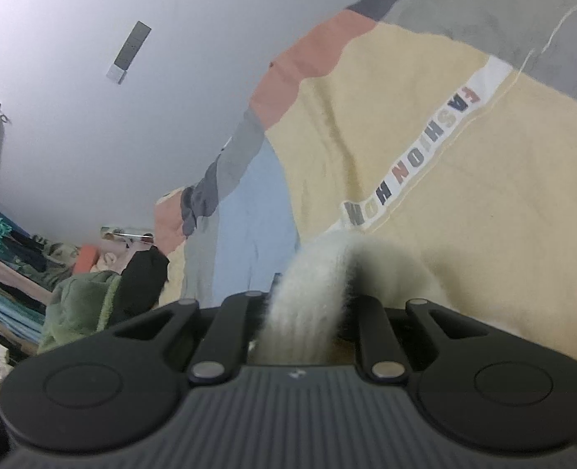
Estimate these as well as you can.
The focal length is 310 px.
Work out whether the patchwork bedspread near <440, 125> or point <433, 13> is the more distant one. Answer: point <433, 13>
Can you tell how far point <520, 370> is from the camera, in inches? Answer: 2 inches
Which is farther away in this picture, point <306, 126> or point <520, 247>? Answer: point <306, 126>
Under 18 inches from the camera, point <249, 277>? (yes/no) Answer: yes
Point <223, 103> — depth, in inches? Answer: 55 inches
